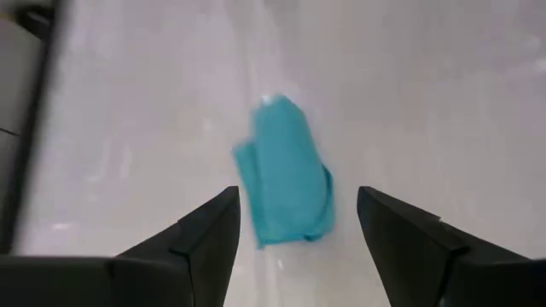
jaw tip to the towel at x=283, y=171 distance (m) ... 0.180
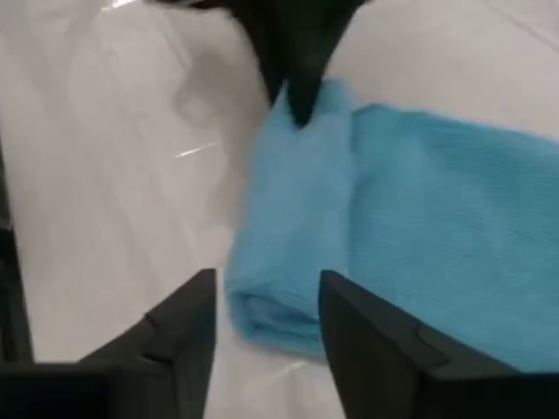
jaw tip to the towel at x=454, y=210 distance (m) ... 0.131
